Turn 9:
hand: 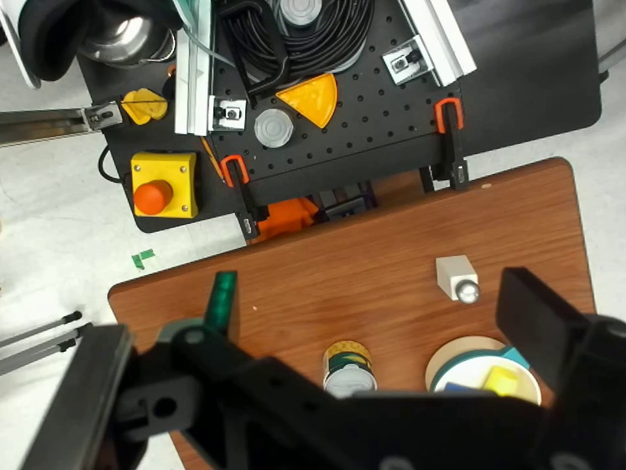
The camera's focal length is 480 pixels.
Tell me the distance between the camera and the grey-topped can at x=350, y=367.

581 millimeters.

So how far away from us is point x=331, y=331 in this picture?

630 millimeters.

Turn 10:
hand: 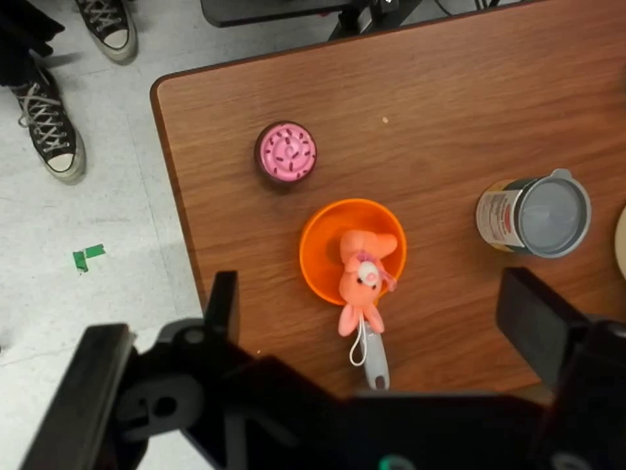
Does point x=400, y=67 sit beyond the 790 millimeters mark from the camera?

No.

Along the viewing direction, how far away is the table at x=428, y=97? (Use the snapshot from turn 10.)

428 millimeters.

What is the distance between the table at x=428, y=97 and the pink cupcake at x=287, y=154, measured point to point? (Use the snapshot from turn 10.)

151 millimeters.

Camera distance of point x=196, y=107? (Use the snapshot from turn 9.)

544 millimeters.

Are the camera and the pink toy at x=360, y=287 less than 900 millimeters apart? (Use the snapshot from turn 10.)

Yes.

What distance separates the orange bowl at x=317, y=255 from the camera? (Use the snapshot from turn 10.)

412 millimeters.

